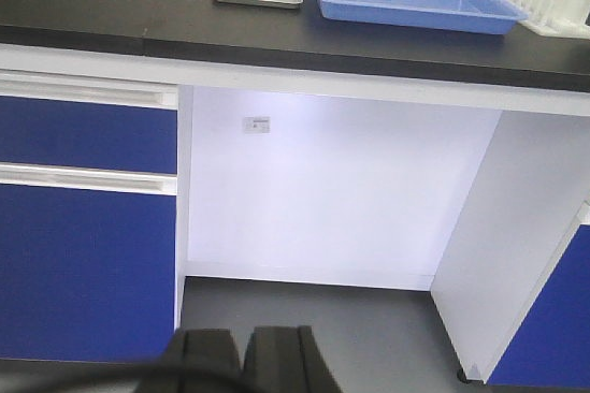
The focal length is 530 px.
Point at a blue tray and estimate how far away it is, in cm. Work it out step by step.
Pixel: (488, 16)
Opposite edges: (326, 17), (526, 17)
Size in pixels = 526 - 326 = 200 px
True size ≈ 31.3 cm
Distance from the camera = focal length × true size / size in pixels = 530 × 31.3 / 200 = 82.9 cm
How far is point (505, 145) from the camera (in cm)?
114.7
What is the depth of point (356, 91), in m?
0.72
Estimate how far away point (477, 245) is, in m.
1.25
